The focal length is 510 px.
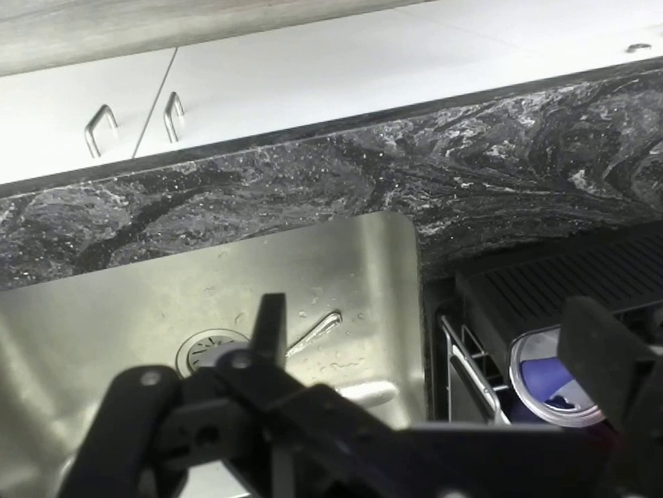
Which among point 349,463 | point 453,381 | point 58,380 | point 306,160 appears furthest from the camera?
point 58,380

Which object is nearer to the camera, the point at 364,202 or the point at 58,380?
the point at 364,202

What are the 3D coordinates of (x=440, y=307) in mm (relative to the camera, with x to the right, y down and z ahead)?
(107, 58, 500)

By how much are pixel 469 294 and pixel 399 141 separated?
0.153 metres

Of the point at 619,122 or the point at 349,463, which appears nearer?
the point at 349,463

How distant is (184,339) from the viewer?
0.701 meters

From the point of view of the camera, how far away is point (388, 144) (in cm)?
46.0

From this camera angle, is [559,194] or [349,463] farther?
[559,194]

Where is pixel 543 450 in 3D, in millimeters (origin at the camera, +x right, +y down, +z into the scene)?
(38, 36, 90)

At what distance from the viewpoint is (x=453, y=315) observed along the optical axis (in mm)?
496

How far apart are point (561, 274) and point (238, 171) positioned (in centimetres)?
29.9

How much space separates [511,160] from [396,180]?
0.380ft

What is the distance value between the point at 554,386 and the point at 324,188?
0.841 ft

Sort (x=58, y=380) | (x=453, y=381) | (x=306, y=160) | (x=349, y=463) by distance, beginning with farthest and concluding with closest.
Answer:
(x=58, y=380) > (x=453, y=381) > (x=306, y=160) > (x=349, y=463)

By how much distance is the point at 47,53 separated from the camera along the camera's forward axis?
1.047 metres

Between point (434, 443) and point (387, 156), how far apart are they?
1.305 feet

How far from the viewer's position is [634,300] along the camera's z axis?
402mm

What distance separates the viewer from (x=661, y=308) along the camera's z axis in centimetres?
39.3

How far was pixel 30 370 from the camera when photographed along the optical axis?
0.684 meters

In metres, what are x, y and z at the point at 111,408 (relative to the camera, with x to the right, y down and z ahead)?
(-0.042, 0.031, 0.097)

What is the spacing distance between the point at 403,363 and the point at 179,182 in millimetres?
437

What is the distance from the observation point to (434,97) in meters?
0.493

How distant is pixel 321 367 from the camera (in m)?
0.762
